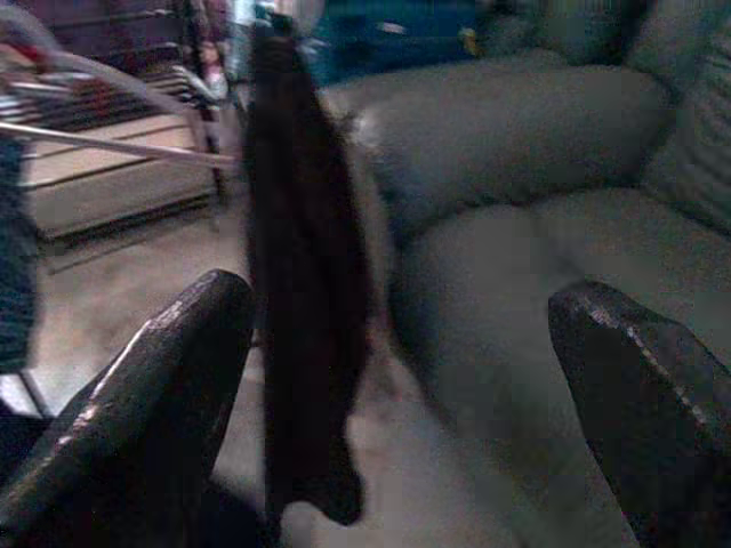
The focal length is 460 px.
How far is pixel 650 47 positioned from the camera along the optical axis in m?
0.795

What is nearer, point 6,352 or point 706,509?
point 706,509

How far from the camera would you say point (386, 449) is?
811 millimetres

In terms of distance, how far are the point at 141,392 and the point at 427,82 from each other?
827 mm

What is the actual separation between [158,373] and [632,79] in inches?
37.36

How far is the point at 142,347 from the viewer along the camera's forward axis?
0.067m

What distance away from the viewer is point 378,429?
81.4 centimetres

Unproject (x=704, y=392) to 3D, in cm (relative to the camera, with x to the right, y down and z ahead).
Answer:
(4.6, 1.7, 6.2)

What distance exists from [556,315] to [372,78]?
2.650 feet

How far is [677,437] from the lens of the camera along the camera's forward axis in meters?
0.063

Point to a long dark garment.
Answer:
[303,263]

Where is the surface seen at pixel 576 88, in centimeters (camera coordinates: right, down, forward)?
(37.0, -31.7, 80.8)

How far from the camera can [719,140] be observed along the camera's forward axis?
62.0 centimetres

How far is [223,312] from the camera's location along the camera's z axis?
83 millimetres

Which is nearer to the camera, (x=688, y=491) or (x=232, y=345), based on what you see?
(x=688, y=491)

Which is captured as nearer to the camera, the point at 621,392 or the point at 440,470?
the point at 621,392

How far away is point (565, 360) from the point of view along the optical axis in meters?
0.096

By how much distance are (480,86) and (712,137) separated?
34.7 centimetres
